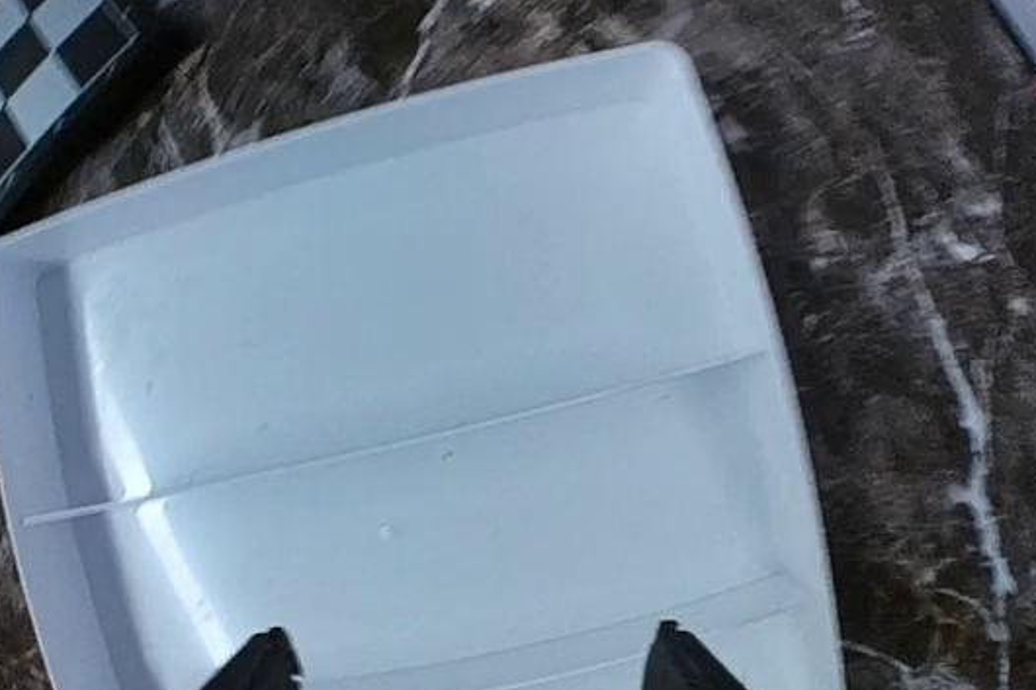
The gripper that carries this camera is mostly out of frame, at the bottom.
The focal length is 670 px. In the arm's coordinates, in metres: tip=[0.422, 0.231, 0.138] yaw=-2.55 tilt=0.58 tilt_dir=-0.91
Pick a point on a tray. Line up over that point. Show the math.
Tray: pixel (411, 386)
Spot straight below the gripper: (489, 533)
Offset right in the image ≈ -0.026 m
Offset up in the image ≈ 0.050 m
Image right, in the arm's axes = (cos(yaw), sin(yaw)) = (cos(-2.55), sin(-2.55)) = (-0.830, -0.558)
Image up, in the arm's axes = (-sin(yaw), cos(yaw)) = (0.558, -0.830)
Move = offset right · image right + offset up · image up = -0.026 · (-0.830, -0.558) + 0.050 · (0.558, -0.830) = (0.049, -0.027) m
Goal = tip + move = (0.422, 0.231) + (0.049, -0.027) = (0.471, 0.204) m
Distance to move = √(0.049² + (-0.027)²) = 0.056 m
Lined up already (within 0.02 m)? 0.056 ≥ 0.02, so no
